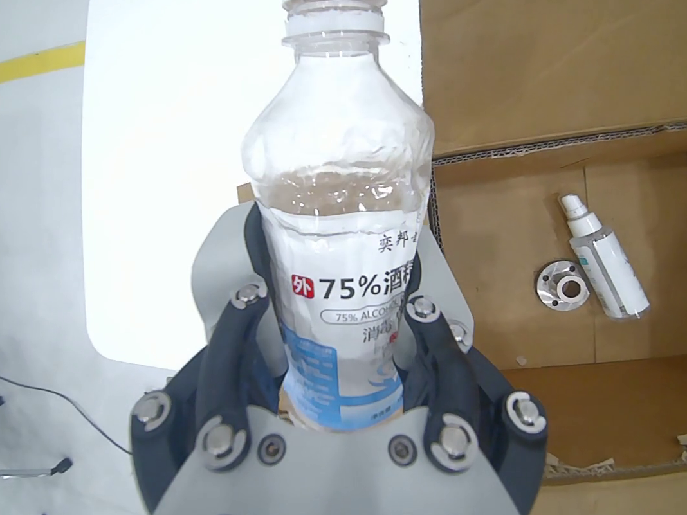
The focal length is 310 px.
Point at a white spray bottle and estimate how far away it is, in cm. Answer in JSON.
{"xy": [595, 245], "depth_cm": 29.7}
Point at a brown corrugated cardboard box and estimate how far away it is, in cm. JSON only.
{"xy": [592, 42], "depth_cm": 14.3}
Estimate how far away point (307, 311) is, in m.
0.10
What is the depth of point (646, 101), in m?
0.17
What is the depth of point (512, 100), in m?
0.17
